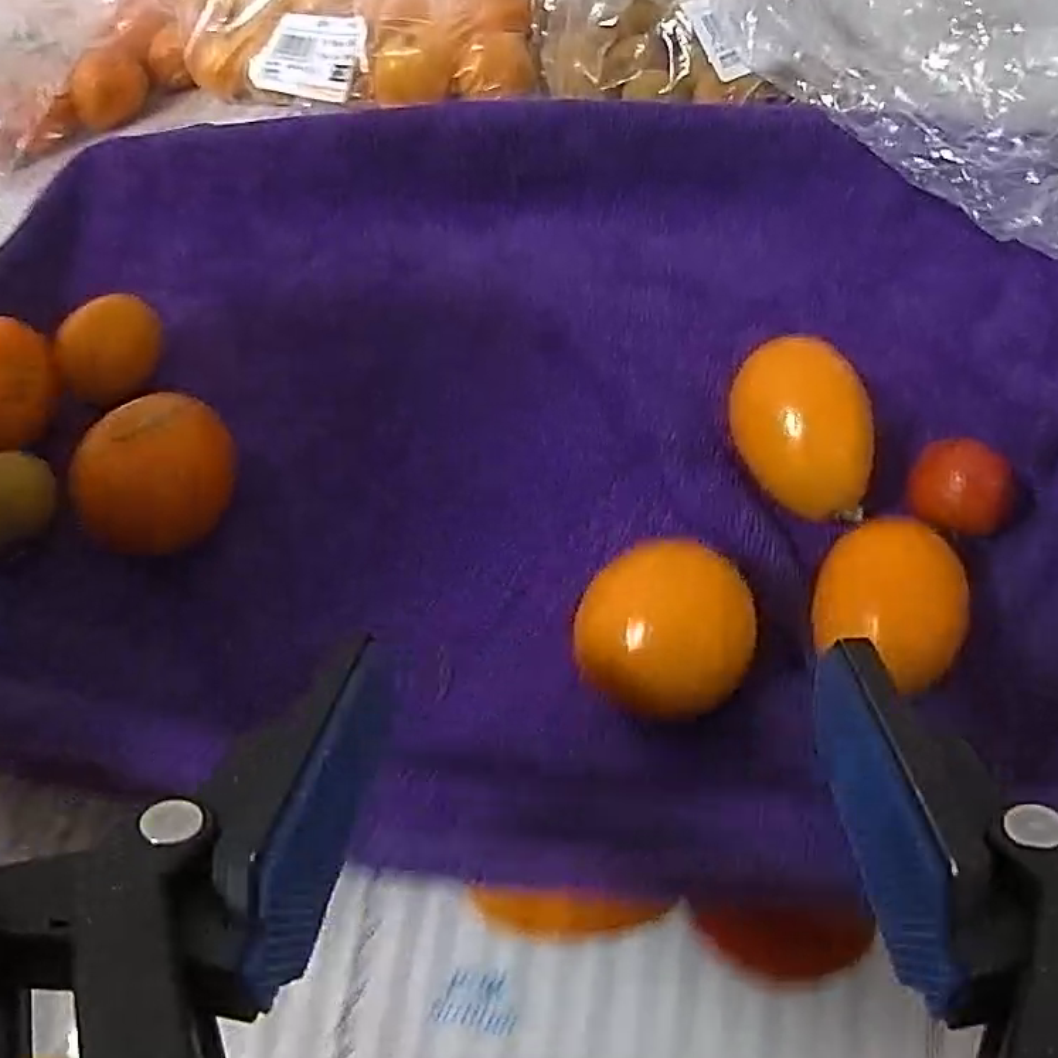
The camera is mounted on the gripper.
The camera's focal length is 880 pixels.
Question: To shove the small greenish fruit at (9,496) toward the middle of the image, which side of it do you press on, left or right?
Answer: left

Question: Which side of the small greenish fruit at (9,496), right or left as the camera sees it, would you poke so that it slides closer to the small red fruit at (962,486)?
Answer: left

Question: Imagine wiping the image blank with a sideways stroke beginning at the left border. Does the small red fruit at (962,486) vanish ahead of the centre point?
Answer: no

